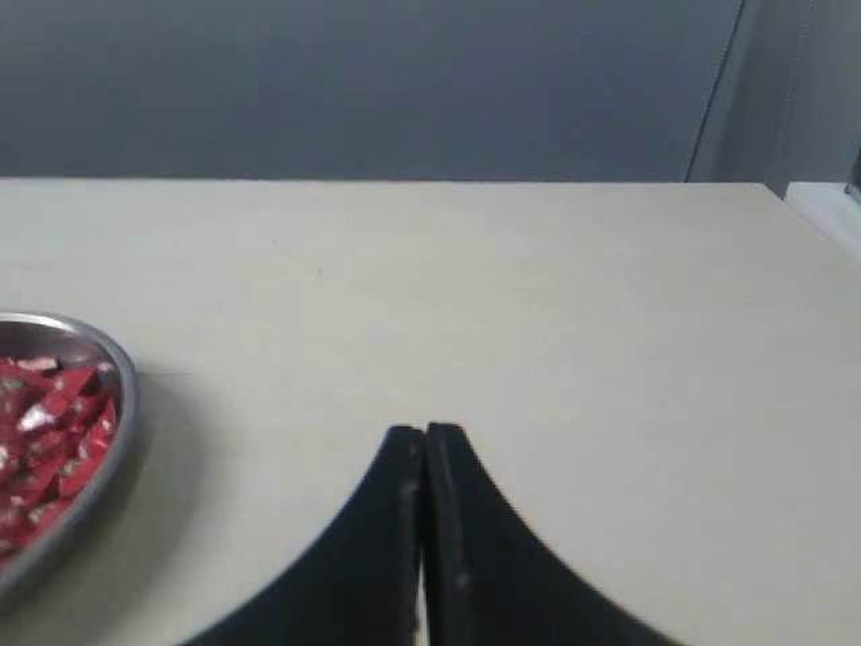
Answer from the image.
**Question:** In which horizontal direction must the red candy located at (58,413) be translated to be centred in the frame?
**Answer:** right

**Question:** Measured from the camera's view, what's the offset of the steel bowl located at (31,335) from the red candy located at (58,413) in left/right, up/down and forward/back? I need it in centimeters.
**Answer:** left: 4.3 centimeters, up: 4.0 centimeters, forward: 4.8 centimeters

